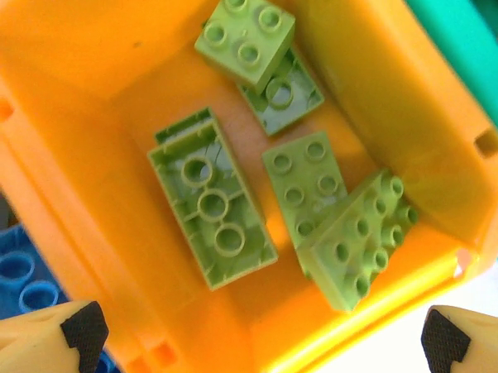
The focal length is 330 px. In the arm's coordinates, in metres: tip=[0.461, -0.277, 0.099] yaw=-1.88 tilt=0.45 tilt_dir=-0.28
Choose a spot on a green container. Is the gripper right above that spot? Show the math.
Green container: pixel (471, 74)
Going straight down, the gripper lands at: (263, 266)
Gap right in the image: about 0.057 m
Gap up in the image: about 0.070 m
Image right, in the arm's axes = (cos(yaw), sin(yaw)) = (cos(-1.88), sin(-1.88)) = (-0.304, -0.953)
Image up, in the arm's axes = (-sin(yaw), cos(yaw)) = (0.953, -0.304)
Move = gap right * image right + gap up * image up = 0.057 * (-0.304, -0.953) + 0.070 * (0.953, -0.304) = (0.049, -0.076) m
Goal = tip + move = (0.461, -0.277) + (0.049, -0.076) = (0.510, -0.353) m
Distance to move = sqrt(0.049^2 + (-0.076)^2) = 0.090 m
Lined up (within 0.02 m)? 0.090 >= 0.02, so no
